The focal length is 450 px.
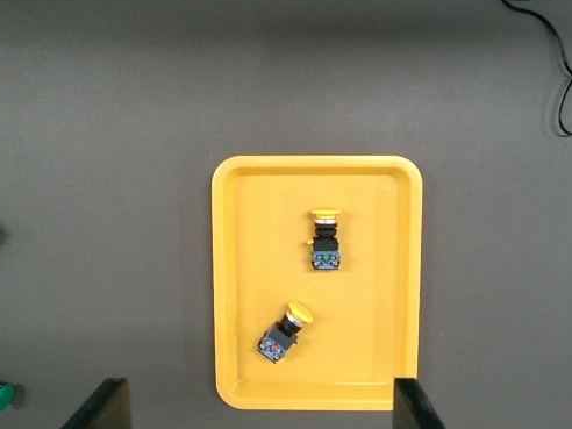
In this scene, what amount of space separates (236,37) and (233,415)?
512 mm

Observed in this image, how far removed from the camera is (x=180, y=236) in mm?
607

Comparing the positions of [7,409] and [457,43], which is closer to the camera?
[457,43]

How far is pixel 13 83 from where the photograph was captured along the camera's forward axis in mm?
603

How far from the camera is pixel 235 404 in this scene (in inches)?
23.16

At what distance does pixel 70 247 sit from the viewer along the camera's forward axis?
0.612 meters

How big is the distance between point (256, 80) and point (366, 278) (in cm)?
29.8

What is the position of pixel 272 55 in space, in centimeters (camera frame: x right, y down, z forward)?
(-1.8, -20.5, 59.0)

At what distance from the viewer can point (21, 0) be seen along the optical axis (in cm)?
59.7

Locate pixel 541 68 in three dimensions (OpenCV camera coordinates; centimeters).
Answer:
(32.5, -18.6, 58.0)

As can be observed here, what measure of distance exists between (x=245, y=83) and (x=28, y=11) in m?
0.303

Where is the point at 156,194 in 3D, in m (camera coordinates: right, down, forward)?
(-0.174, -0.026, 0.605)

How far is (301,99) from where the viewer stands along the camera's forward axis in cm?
59.2

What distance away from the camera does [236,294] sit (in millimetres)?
604

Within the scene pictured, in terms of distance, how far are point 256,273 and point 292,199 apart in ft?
0.363

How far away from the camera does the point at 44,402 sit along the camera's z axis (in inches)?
24.64

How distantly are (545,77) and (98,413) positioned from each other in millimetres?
640

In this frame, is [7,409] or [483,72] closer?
[483,72]

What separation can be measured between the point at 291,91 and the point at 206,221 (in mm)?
204

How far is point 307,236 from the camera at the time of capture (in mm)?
598
